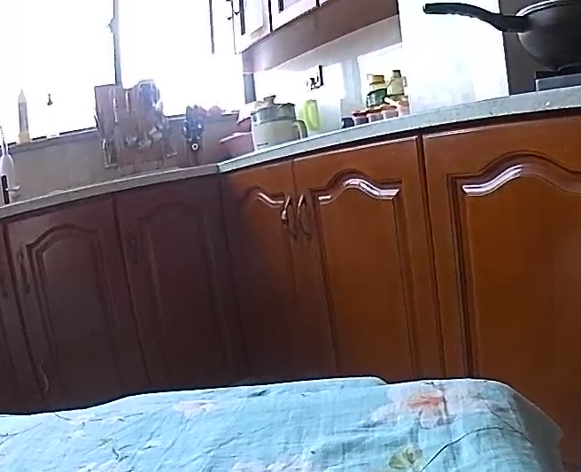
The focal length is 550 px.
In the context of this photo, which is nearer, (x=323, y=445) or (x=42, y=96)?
(x=323, y=445)

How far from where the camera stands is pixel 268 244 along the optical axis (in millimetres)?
1529

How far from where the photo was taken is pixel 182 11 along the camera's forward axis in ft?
7.469

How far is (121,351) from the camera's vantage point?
157.4cm

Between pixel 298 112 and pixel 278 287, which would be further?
pixel 298 112

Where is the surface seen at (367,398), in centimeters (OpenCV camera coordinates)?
(6.5, 14.2, 46.1)

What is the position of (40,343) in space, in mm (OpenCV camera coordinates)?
(-741, 272, 1455)

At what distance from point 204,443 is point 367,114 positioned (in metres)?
1.357

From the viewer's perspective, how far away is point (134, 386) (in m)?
1.586

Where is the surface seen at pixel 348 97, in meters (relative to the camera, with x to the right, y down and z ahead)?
(0.190, -0.498, 1.921)

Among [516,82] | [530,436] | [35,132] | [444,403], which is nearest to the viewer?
[530,436]

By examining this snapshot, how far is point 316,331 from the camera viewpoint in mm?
1405

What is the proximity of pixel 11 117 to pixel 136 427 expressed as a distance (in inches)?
72.11

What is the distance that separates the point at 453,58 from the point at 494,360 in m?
0.744

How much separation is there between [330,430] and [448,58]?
1092mm

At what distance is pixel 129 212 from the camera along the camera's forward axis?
1.599 meters

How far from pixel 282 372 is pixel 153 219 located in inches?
23.80

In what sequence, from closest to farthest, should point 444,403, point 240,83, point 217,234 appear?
1. point 444,403
2. point 217,234
3. point 240,83

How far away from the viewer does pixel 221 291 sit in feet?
5.687

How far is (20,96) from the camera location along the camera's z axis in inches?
74.17

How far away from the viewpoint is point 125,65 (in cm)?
218.1

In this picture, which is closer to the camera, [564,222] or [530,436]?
[530,436]

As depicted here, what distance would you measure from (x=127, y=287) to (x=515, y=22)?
1247mm
